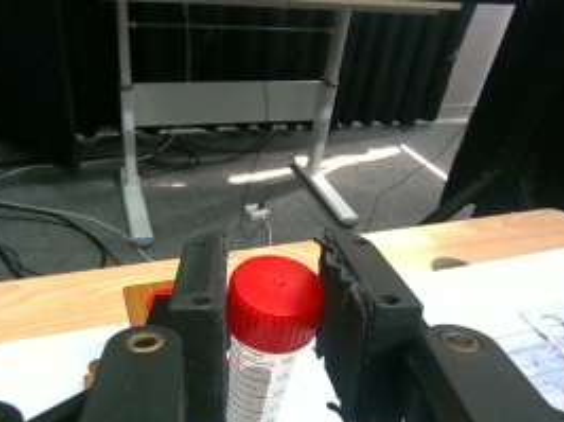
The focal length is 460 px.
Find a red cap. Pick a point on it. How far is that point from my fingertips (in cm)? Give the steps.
Where the fingertips would meet: at (270, 286), depth: about 11.4 cm
Red cap: at (276, 291), depth: about 9.1 cm
Forward = object depth - fingertip depth = 9.1 - 11.4 = -2.3 cm
Right of the fingertips: about -0.1 cm
Down from the fingertips: about 0.0 cm
Distance = sqrt(forward^2 + right^2 + down^2) = sqrt((-2.3)^2 + (-0.1)^2 + 0.0^2) = 2.3 cm
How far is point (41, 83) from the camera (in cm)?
143.7
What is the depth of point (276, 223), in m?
1.628
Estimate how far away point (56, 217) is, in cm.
156.8
